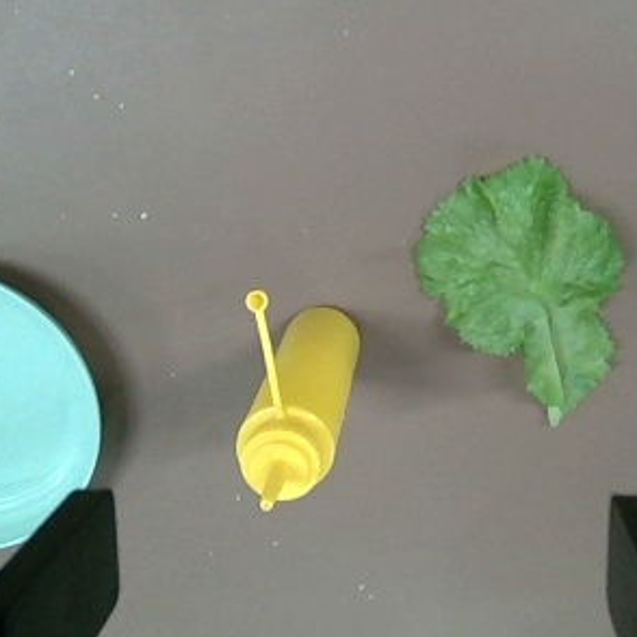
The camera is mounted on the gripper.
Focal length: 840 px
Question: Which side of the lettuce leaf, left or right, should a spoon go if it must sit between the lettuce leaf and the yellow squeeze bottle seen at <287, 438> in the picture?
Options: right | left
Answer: left

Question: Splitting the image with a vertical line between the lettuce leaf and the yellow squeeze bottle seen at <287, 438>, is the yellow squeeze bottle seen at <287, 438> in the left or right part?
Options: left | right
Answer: left

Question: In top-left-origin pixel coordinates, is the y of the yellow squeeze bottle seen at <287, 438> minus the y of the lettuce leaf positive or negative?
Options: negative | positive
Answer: positive

